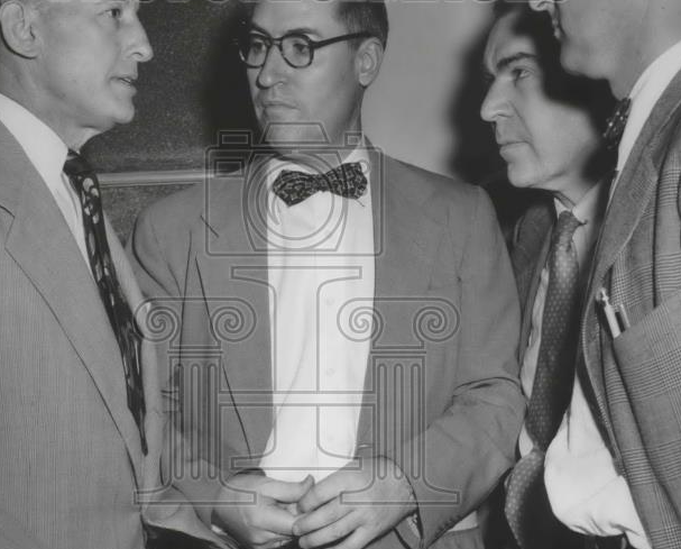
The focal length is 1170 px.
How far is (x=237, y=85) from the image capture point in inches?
89.2

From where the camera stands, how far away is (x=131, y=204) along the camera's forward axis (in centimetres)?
227

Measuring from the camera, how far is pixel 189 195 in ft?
7.37

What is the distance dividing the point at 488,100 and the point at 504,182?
0.54ft

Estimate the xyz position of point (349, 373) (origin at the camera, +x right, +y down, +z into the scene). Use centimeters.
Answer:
(2, 18, 219)

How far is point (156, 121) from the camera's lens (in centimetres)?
229

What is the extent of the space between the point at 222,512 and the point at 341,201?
619 mm

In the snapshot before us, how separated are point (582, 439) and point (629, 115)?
567 mm

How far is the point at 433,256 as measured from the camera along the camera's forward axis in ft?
7.26

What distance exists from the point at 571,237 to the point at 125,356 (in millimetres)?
861

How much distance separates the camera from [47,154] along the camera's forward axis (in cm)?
208

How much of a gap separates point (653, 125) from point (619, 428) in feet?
1.64

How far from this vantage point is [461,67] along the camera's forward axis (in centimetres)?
233

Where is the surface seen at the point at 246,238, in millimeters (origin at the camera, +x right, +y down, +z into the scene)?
(-179, -68, 2203)

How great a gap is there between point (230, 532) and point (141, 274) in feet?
1.66

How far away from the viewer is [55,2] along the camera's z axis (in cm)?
210

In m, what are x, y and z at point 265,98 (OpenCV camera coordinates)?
(-0.14, -0.34, 2.22)

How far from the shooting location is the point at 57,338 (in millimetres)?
2029
